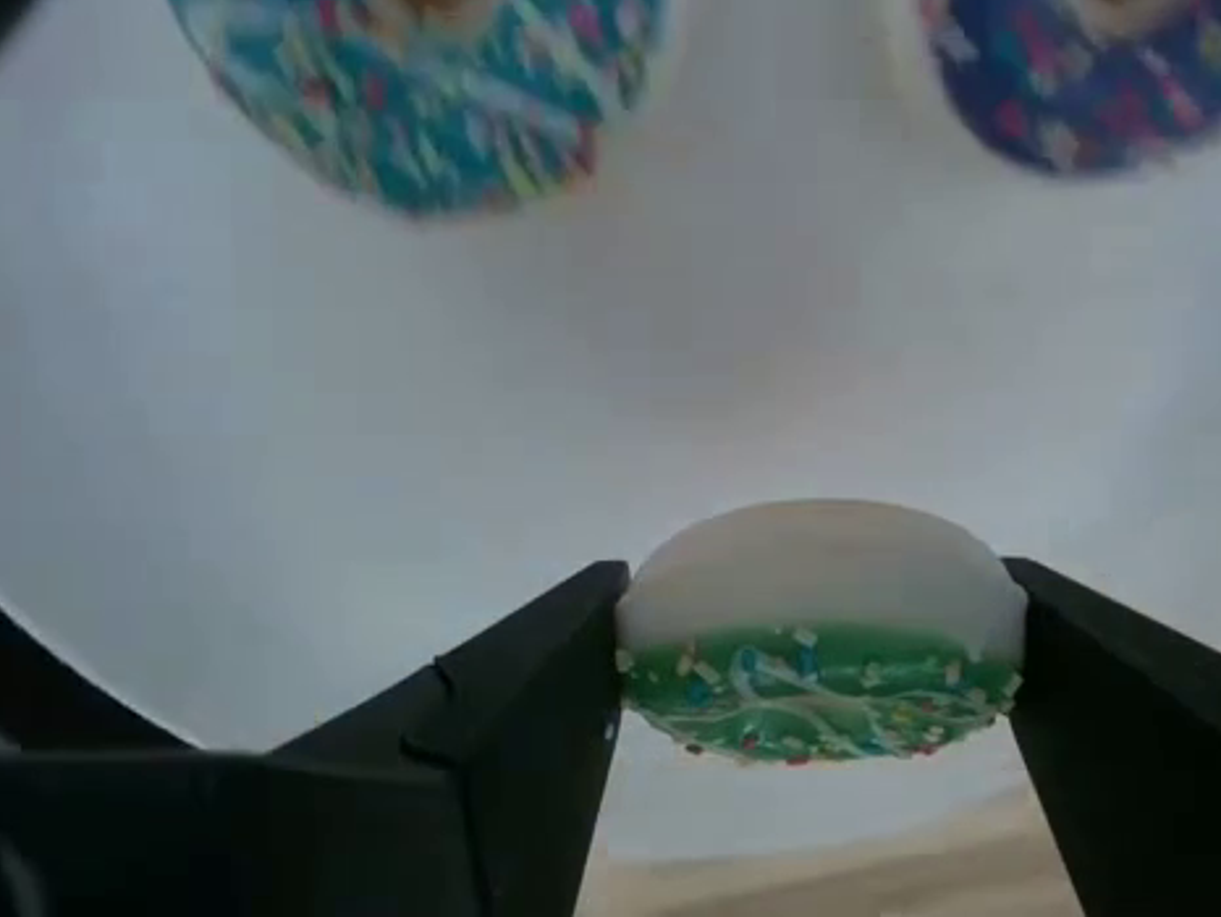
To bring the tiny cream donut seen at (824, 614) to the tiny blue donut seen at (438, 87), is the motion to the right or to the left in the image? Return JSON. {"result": "left"}
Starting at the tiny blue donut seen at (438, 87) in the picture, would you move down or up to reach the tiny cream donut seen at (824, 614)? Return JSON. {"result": "down"}
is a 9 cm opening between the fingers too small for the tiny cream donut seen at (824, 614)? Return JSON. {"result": false}
